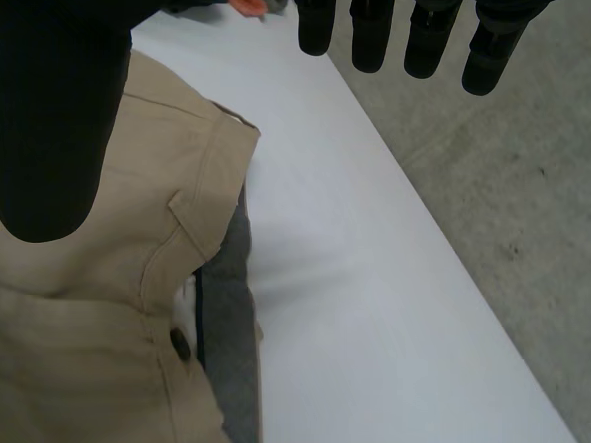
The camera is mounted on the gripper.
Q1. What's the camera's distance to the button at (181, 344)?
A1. 10.0 inches.

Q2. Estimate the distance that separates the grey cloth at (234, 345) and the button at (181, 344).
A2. 1.7 inches.

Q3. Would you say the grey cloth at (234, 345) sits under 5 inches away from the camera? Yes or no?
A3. No.

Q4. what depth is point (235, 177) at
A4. 12.3 inches.

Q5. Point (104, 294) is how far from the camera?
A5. 9.0 inches.

